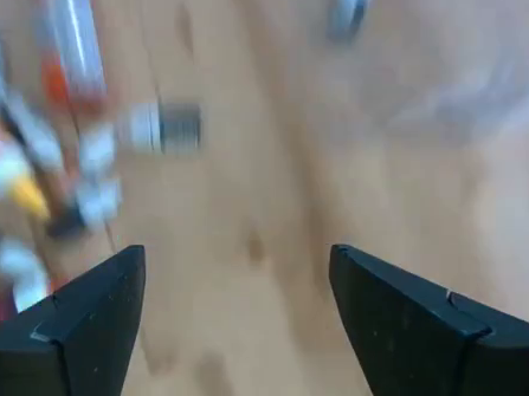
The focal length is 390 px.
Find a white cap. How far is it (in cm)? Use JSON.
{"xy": [97, 141], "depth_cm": 21.9}
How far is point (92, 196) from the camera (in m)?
0.217
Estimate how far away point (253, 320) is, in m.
0.233
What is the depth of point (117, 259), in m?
0.095
